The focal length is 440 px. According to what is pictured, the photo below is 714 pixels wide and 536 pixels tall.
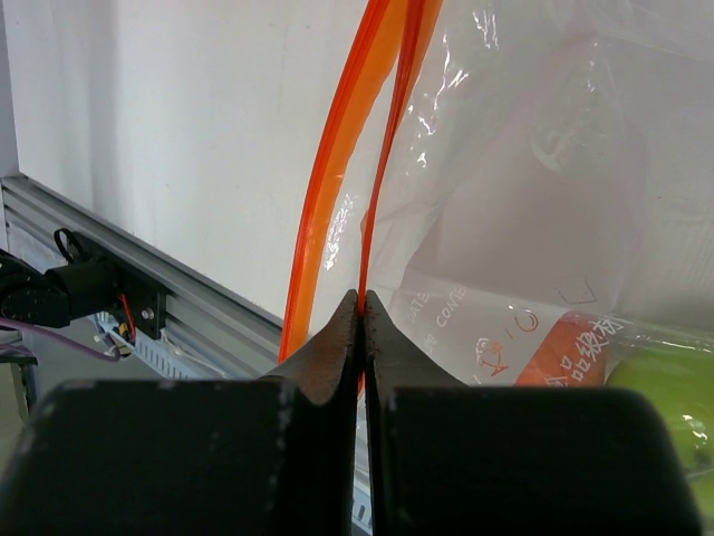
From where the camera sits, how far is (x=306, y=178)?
360 mm

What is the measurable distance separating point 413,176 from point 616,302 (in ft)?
0.49

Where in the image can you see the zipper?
(335, 168)

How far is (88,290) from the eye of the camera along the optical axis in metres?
0.48

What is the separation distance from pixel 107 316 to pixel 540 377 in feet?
1.89

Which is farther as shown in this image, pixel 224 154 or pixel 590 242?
pixel 224 154

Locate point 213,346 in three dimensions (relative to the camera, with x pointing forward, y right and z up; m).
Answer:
(0.472, -0.179, -0.085)

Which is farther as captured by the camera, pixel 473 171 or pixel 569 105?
pixel 473 171

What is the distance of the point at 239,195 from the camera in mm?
407

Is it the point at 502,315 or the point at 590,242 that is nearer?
the point at 590,242

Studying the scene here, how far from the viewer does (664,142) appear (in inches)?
9.01

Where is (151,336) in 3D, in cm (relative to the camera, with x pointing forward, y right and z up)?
(52.9, -28.0, -8.3)

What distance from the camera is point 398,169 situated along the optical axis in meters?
0.30

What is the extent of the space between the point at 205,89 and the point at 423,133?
24.3cm

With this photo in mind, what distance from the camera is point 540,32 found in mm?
243

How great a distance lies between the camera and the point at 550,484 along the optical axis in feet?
0.12

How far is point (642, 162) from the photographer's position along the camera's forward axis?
0.769ft

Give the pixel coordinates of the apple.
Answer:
(669, 413)

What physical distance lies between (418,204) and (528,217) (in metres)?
0.08
